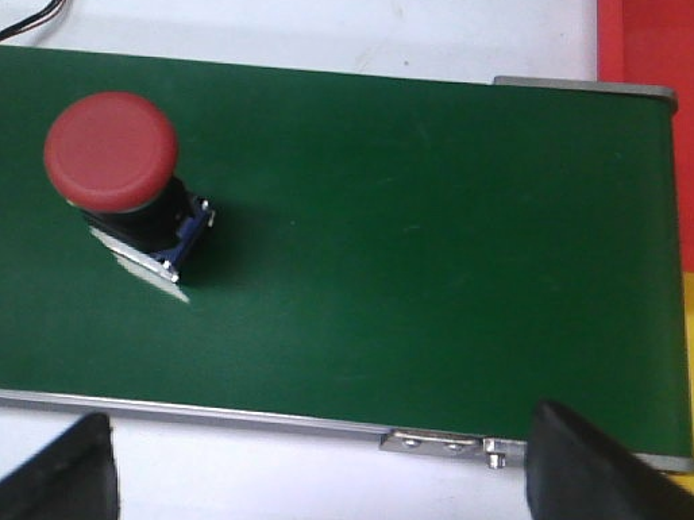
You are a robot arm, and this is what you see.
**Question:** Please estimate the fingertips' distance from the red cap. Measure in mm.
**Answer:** About 115 mm from the red cap.

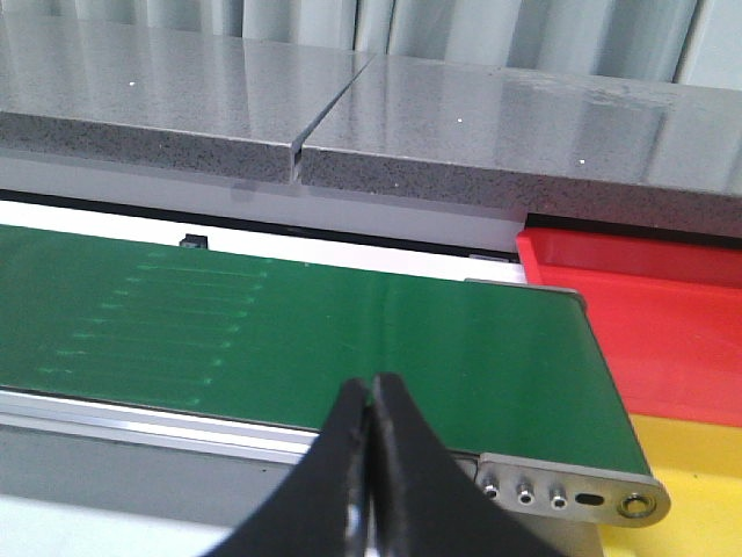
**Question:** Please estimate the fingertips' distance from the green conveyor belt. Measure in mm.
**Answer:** About 214 mm from the green conveyor belt.

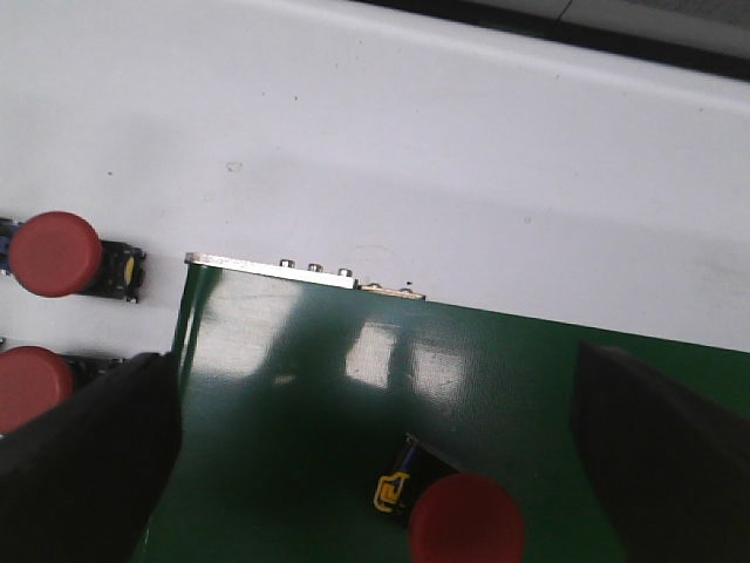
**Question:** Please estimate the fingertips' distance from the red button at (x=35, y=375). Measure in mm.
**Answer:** About 193 mm from the red button at (x=35, y=375).

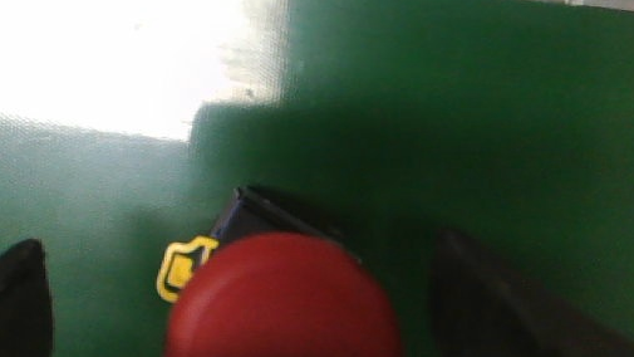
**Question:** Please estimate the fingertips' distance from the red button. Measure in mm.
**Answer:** About 19 mm from the red button.

